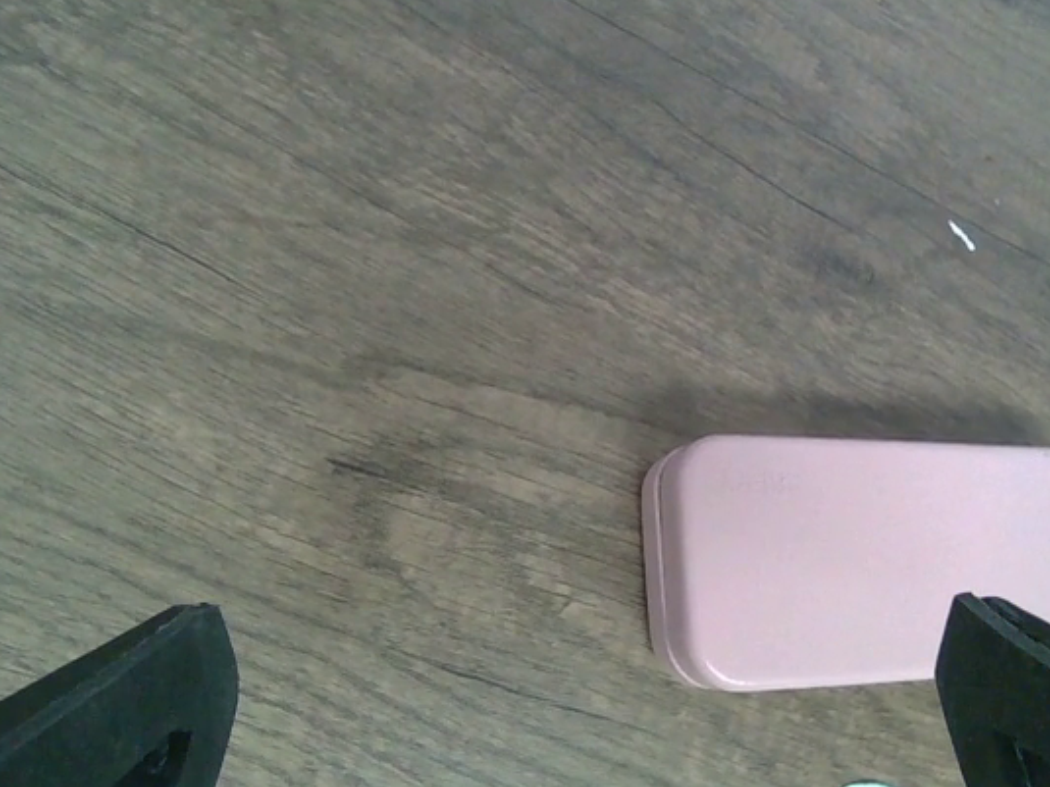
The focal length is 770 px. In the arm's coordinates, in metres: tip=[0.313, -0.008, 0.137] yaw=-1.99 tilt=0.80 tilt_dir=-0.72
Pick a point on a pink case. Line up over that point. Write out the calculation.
Pink case: at (807, 560)
Spot straight below the gripper: (452, 635)
Gap right in the image: about 0.093 m
Gap up in the image: about 0.019 m
Image right, in the arm's axes = (cos(yaw), sin(yaw)) = (cos(-1.99), sin(-1.99)) = (-0.407, -0.913)
Image up, in the arm's axes = (-sin(yaw), cos(yaw)) = (0.913, -0.407)
Move = gap right * image right + gap up * image up = 0.093 * (-0.407, -0.913) + 0.019 * (0.913, -0.407) = (-0.021, -0.093) m
Goal = tip + move = (0.313, -0.008) + (-0.021, -0.093) = (0.292, -0.101) m
Length of the move = sqrt((-0.021)^2 + (-0.093)^2) = 0.095 m
Lined up before moving (within 0.02 m)? 0.095 >= 0.02, so no
